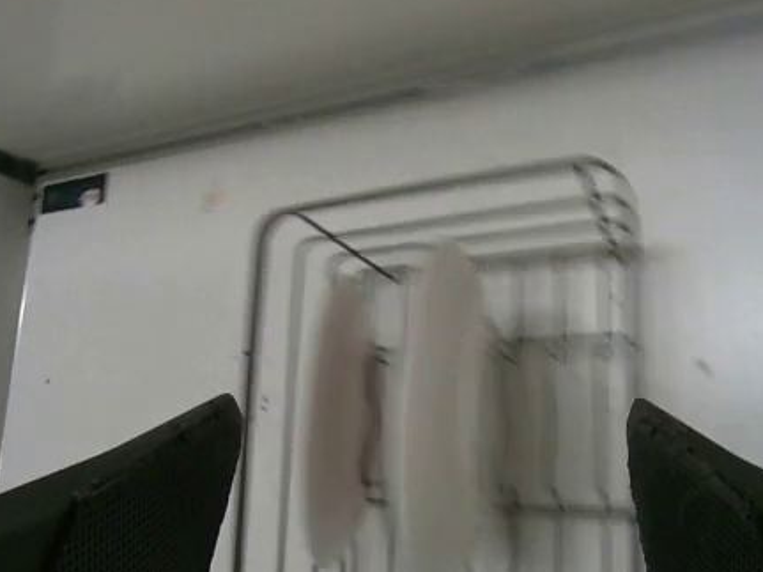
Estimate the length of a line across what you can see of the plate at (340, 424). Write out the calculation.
Actual size ≈ 17.0 cm
Opposite edges: (333, 562), (350, 280)
Apparent size = √((350 - 333)² + (562 - 280)²) = 283 px
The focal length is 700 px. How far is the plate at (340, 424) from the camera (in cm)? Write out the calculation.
Depth = focal length × actual size / apparent size = 700 × 17.0 / 283 = 42.0 cm
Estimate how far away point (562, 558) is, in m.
0.45
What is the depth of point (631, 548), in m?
0.43
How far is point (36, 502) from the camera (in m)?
0.09
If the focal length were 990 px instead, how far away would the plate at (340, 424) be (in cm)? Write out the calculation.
Depth = focal length × actual size / apparent size = 990 × 17.0 / 283 = 59.5 cm
